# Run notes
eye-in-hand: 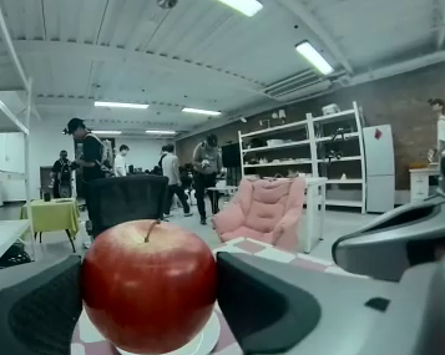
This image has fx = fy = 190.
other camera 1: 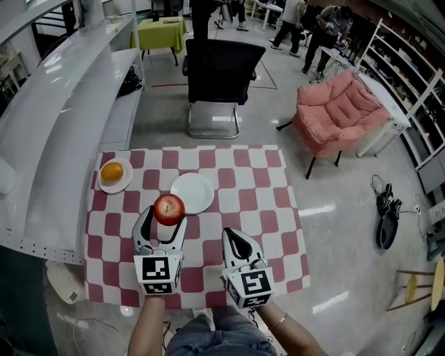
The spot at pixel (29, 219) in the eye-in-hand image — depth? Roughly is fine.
Approximately 1.0 m
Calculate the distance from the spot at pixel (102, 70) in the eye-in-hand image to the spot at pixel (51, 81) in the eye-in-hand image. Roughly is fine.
Approximately 1.0 m
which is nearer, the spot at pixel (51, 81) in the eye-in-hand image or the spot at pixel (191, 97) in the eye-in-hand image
The spot at pixel (51, 81) in the eye-in-hand image
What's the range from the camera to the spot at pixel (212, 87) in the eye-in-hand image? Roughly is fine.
Approximately 4.0 m
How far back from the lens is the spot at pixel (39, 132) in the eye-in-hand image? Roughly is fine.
Approximately 2.8 m
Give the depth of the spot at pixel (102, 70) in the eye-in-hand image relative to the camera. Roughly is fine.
Approximately 2.4 m
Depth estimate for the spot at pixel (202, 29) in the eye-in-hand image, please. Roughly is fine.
Approximately 2.1 m
